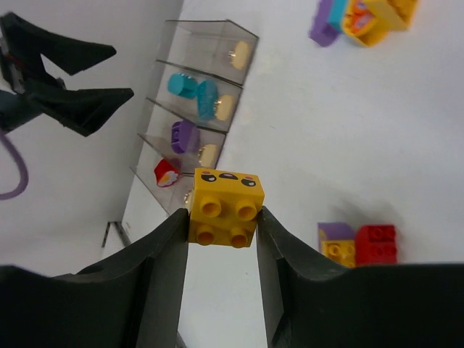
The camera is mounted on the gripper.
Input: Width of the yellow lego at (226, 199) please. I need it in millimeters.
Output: 30 millimeters
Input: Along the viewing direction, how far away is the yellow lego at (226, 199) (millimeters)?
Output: 128 millimeters
